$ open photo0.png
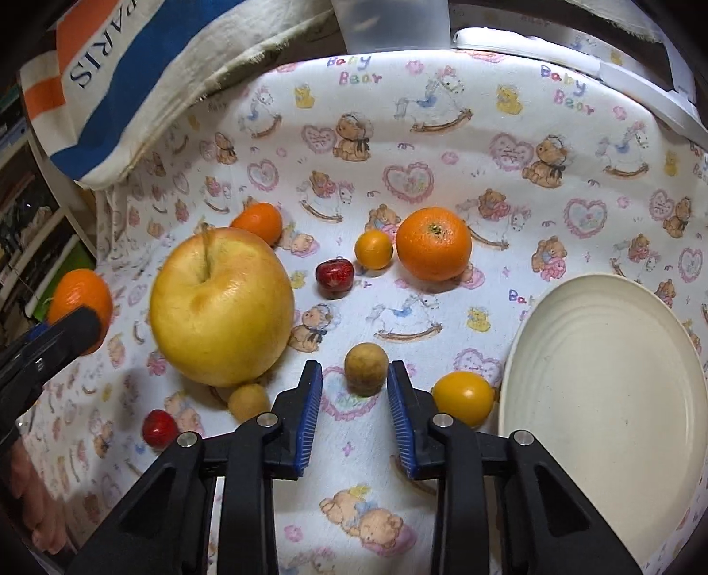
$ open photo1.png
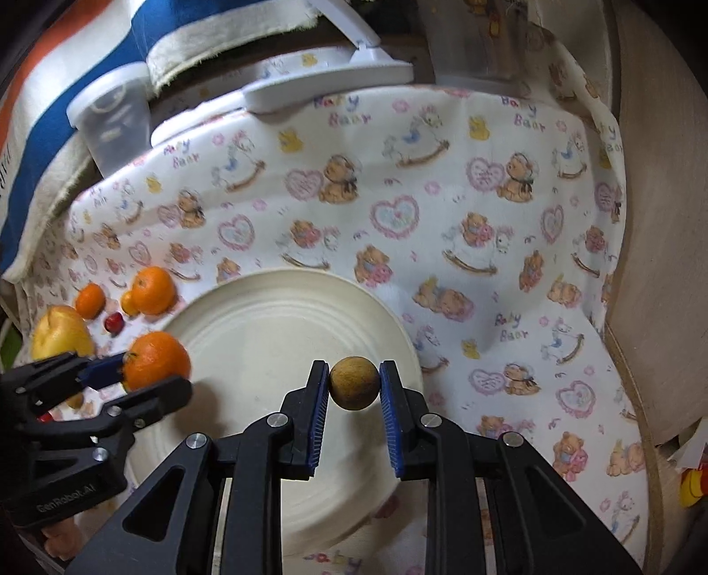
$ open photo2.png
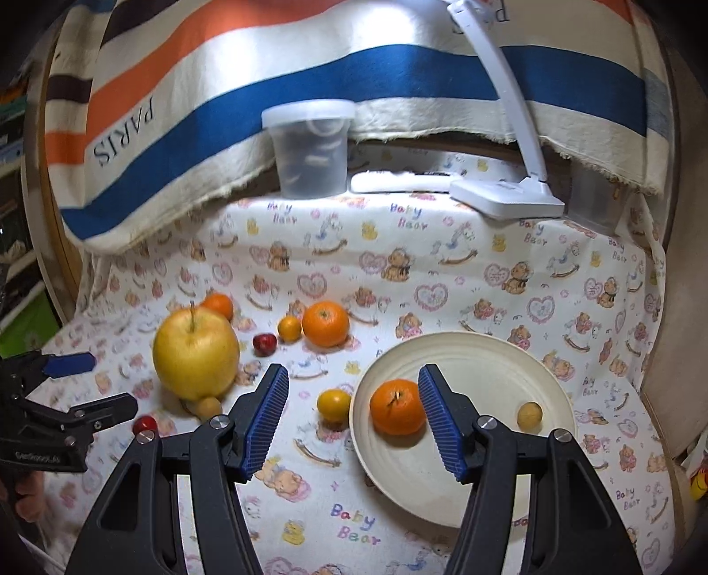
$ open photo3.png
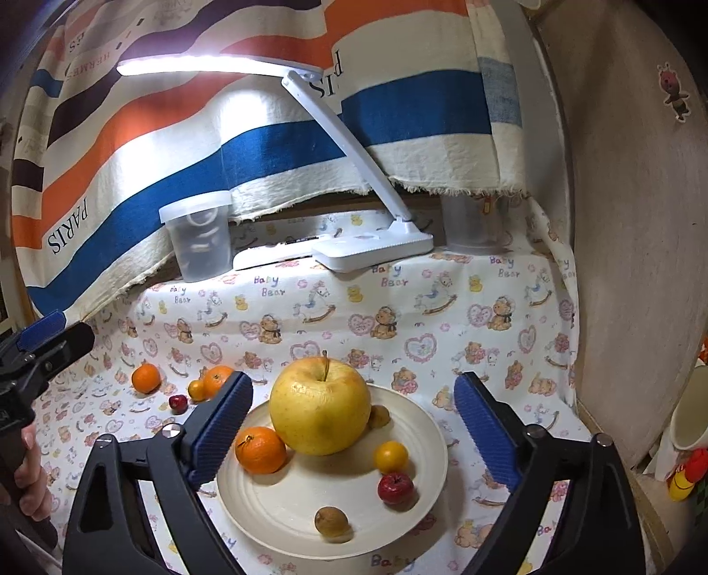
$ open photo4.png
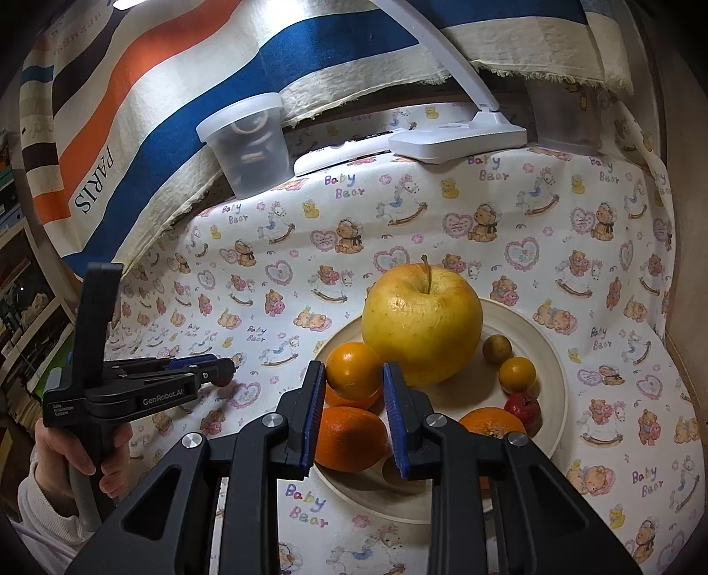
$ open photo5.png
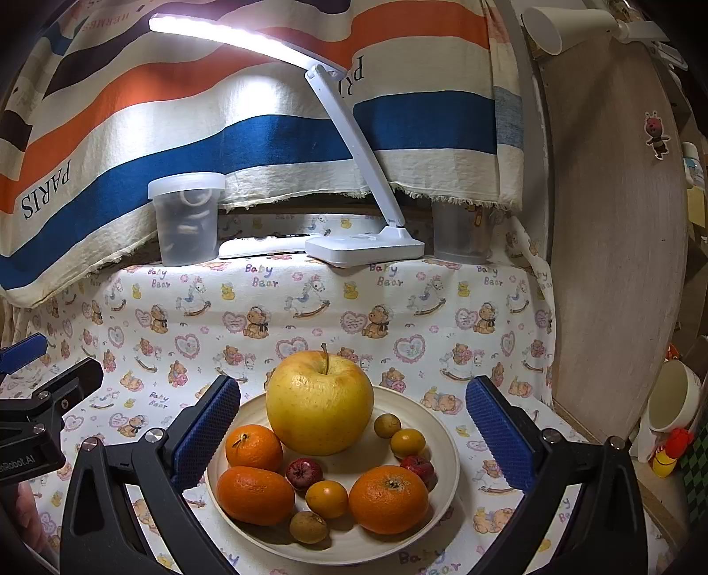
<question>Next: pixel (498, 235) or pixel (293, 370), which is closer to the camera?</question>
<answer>pixel (293, 370)</answer>
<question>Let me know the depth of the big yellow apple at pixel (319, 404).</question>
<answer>7.0 in</answer>
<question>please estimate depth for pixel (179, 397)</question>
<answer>10.0 in</answer>
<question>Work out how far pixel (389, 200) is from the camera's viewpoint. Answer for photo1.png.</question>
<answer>7.4 in</answer>
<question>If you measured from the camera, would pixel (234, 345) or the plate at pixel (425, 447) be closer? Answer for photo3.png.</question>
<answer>the plate at pixel (425, 447)</answer>
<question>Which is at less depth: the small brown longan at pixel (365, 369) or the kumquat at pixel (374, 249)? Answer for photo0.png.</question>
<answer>the small brown longan</answer>
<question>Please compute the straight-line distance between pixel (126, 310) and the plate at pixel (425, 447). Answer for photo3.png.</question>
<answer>17.7 in</answer>
